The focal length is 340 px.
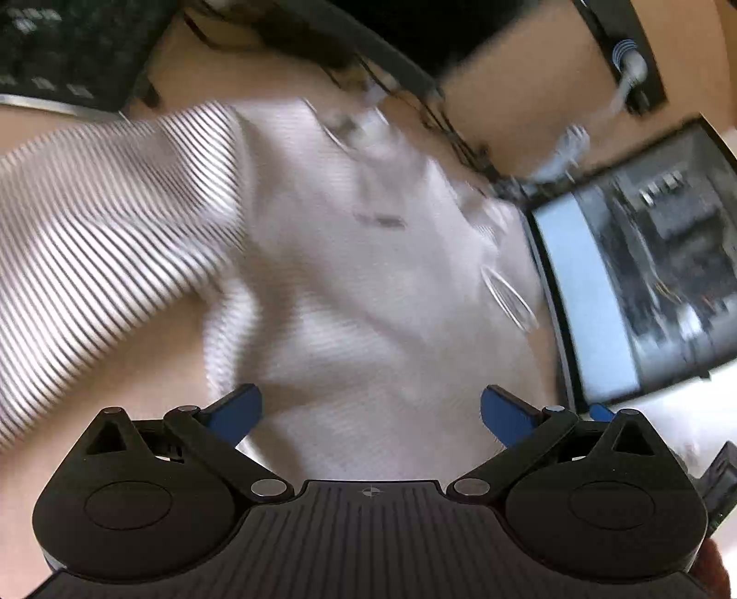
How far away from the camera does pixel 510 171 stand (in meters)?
0.500

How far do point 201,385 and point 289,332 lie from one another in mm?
56

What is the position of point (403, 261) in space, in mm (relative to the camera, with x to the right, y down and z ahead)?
(29, -38, 267)

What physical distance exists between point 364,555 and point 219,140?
0.683 feet

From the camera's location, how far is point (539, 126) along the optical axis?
41.5cm

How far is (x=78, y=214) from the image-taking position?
11.3 centimetres

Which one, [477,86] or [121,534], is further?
[477,86]

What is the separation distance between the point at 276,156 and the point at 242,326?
123 millimetres

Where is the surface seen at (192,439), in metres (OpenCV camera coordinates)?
(-0.044, 0.033, 0.076)

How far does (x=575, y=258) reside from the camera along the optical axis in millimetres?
434

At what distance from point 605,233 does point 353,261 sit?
41.0cm

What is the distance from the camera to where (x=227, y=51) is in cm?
21.2

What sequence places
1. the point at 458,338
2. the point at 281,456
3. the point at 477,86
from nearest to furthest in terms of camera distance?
the point at 281,456 < the point at 458,338 < the point at 477,86

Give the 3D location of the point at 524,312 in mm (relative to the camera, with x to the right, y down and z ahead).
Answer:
(202, 3, 413)

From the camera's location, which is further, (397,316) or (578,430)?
(397,316)

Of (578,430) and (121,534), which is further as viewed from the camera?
(578,430)

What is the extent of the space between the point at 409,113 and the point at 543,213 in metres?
0.265

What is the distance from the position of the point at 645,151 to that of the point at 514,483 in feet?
1.793

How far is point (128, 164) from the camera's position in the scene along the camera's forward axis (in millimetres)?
138

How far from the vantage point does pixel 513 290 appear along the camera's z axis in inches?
16.18

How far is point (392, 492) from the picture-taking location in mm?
60

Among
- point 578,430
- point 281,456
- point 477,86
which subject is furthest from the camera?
point 477,86

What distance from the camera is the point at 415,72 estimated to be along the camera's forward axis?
7.51 inches
